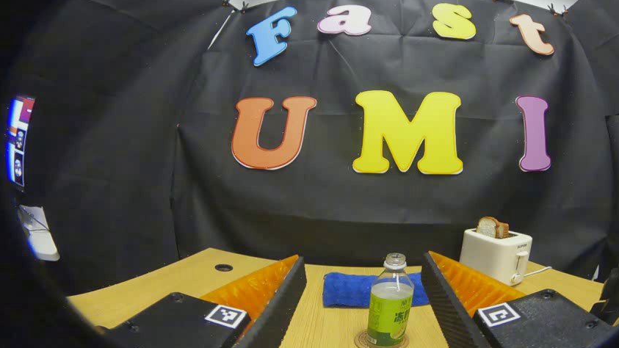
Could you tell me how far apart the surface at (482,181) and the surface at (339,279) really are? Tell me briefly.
Looks like 0.507 m.
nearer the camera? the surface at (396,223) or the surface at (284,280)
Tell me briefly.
Closer: the surface at (284,280)
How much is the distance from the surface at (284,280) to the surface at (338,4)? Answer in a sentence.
It comes to 1.126 m.
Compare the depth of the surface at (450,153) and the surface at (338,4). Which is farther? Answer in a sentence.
I think the surface at (338,4).
